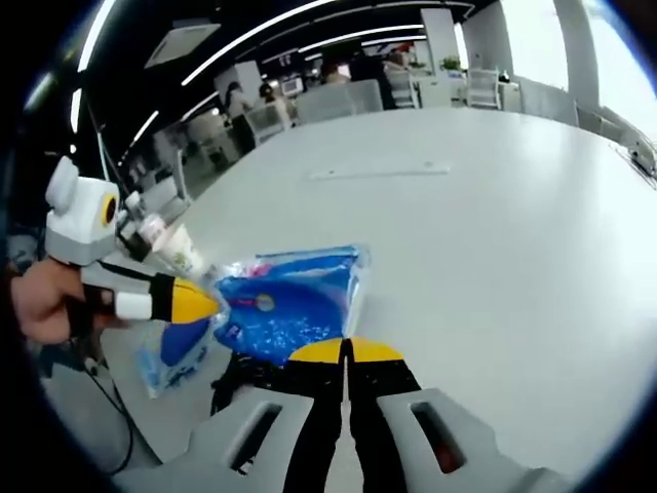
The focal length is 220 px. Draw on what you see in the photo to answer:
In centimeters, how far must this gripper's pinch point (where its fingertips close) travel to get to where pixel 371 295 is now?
8.9

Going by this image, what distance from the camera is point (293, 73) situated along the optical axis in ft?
8.369

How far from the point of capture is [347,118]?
831 mm

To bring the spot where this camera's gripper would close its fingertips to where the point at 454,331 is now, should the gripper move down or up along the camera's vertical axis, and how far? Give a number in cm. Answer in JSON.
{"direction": "down", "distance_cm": 2.4}

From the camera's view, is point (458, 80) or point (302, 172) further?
point (458, 80)

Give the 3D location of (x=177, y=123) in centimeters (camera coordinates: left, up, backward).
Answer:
(338.9, 245.4, -314.4)

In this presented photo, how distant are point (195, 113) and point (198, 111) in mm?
87

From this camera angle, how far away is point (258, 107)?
2.146m

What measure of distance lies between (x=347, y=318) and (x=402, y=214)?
195 mm

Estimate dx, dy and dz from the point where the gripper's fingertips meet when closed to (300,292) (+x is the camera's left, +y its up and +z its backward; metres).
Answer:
(0.039, 0.018, -0.027)

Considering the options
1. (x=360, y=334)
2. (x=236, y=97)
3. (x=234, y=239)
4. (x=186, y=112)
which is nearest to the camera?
(x=360, y=334)

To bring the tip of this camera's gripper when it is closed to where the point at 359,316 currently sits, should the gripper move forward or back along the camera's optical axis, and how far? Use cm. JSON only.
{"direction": "forward", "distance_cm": 7.1}

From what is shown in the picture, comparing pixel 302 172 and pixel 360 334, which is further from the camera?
pixel 302 172

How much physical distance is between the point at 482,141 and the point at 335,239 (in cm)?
45.0

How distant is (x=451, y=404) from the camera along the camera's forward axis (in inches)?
1.80

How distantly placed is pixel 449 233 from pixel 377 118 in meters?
0.659

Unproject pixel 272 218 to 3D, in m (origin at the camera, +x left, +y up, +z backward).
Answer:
(0.116, 0.039, -0.373)

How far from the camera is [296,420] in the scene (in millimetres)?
45

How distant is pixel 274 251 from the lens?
305 millimetres

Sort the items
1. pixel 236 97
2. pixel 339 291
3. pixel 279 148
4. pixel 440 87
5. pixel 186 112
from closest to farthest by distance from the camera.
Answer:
pixel 339 291
pixel 279 148
pixel 440 87
pixel 236 97
pixel 186 112

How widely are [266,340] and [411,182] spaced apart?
315 mm

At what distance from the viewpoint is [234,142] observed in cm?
330.8

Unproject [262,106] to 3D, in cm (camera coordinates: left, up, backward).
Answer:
(89.3, 157.7, -210.1)

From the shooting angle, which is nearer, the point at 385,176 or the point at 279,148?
the point at 385,176

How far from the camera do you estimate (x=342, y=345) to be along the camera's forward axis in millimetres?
94

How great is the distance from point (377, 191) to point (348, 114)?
772 millimetres

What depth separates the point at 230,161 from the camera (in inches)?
143.55
